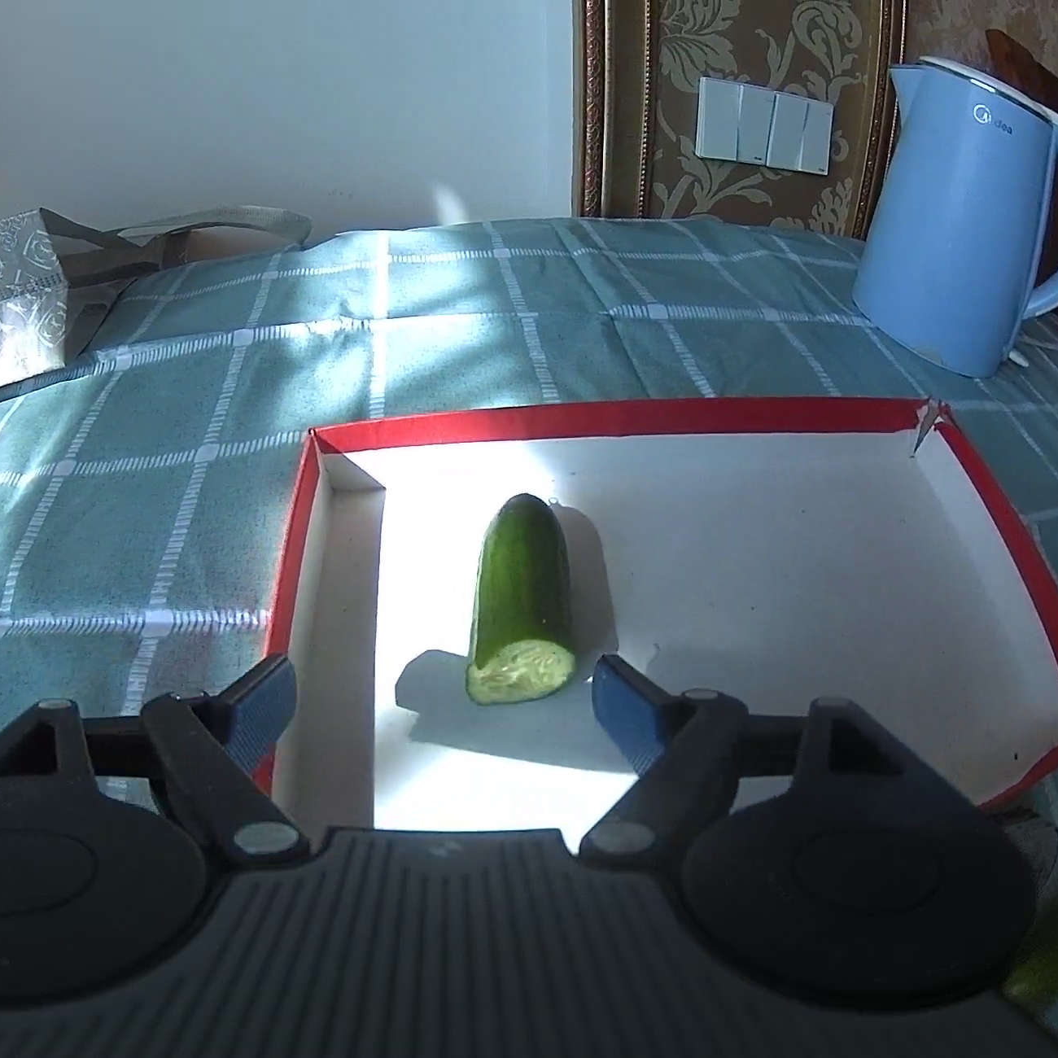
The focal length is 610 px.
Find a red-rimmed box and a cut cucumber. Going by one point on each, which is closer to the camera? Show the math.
Red-rimmed box: pixel (778, 553), depth ≈ 22.4 cm
Cut cucumber: pixel (520, 648), depth ≈ 17.2 cm
Depths: 17.2 < 22.4
Answer: cut cucumber
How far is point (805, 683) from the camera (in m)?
0.18
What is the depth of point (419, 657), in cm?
20.6
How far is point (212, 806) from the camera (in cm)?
6.5
